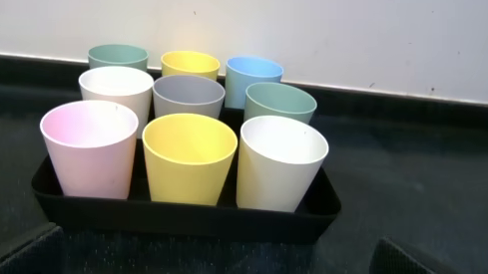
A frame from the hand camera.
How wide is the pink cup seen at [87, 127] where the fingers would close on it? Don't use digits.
Seven centimetres.
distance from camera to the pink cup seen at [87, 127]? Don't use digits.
Twenty-eight centimetres.
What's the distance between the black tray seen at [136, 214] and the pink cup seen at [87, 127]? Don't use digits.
Nine centimetres.
